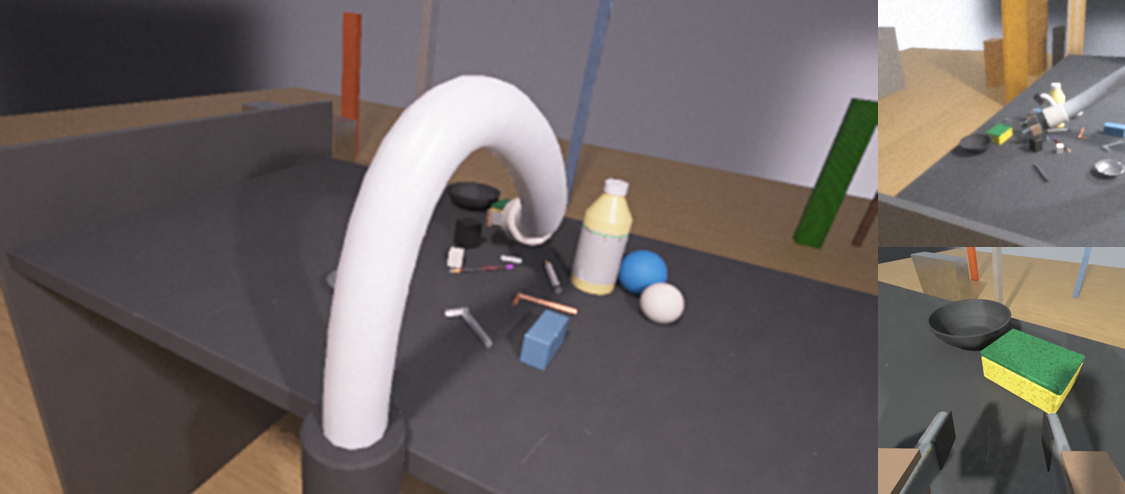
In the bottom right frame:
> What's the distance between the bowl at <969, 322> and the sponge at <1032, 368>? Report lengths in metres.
about 0.160 metres
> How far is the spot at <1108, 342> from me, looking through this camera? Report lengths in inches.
about 54.9 inches
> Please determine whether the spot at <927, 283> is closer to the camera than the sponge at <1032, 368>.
no
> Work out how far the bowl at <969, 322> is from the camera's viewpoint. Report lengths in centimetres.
about 26.3 centimetres
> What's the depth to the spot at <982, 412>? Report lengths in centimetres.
about 15.5 centimetres
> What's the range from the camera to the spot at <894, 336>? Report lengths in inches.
about 10.0 inches
